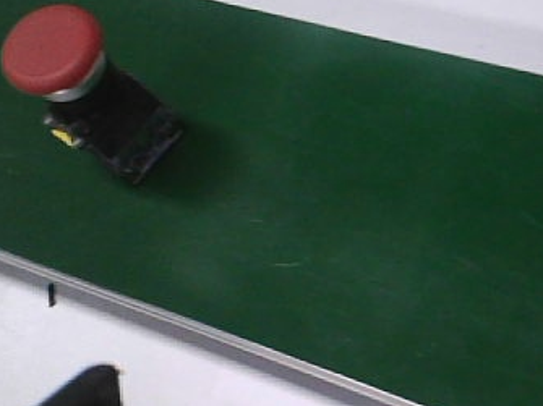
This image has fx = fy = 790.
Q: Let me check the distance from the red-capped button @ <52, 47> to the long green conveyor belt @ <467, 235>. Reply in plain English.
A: It's about 0.169m.
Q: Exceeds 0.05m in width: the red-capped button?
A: no
